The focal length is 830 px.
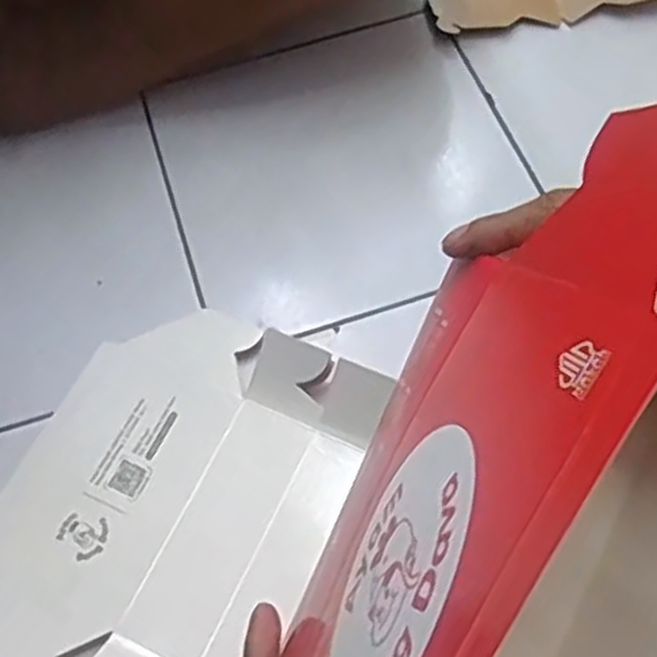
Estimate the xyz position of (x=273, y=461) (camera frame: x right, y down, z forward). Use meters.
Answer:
(-0.039, 0.094, 0.596)

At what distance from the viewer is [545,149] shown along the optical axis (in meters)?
0.721

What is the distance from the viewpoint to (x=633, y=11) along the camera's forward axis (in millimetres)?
764

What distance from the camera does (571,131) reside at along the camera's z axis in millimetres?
734

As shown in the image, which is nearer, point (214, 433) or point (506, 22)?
point (214, 433)

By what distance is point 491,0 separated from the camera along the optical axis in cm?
78.5

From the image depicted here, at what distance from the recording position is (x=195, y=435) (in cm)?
60.2

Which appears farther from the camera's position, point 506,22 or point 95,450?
point 506,22

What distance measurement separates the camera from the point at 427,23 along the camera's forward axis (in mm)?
757

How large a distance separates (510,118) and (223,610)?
0.472m

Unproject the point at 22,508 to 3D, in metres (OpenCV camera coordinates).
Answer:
(-0.210, 0.123, 0.581)

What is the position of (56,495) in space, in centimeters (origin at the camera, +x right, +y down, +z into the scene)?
(-18.8, 11.4, 58.3)

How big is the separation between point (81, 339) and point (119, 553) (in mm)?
177

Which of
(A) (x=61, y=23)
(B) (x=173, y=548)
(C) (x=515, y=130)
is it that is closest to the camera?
(B) (x=173, y=548)

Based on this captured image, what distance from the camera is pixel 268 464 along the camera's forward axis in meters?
0.596

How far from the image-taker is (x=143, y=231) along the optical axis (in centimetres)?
69.8

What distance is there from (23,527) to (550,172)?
1.631 feet

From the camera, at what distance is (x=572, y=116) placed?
2.439 feet

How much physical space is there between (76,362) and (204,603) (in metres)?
0.211

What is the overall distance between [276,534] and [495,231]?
35.1 centimetres

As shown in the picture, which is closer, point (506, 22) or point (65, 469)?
point (65, 469)

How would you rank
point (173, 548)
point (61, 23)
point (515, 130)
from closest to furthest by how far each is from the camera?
point (173, 548), point (61, 23), point (515, 130)

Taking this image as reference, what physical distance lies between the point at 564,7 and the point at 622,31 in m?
0.060
